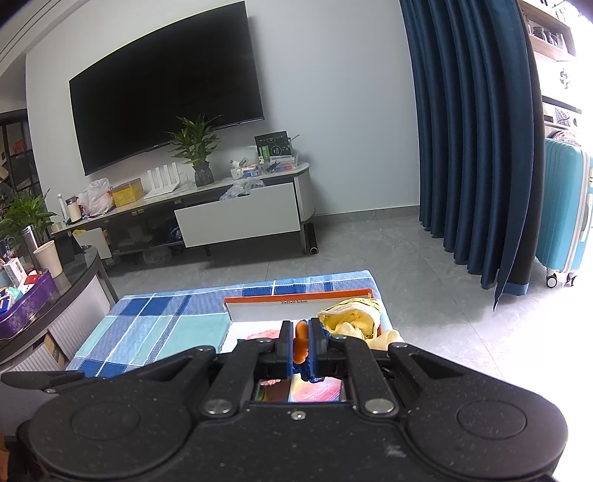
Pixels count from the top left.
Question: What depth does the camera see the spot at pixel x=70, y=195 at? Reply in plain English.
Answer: It's 1513mm away.

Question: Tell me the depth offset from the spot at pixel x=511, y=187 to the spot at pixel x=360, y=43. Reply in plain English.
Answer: 472mm farther.

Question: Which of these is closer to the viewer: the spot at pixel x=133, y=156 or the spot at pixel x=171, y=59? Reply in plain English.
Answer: Pretty sure it's the spot at pixel x=171, y=59.

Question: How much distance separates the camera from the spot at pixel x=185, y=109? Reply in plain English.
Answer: Roughly 1276mm.

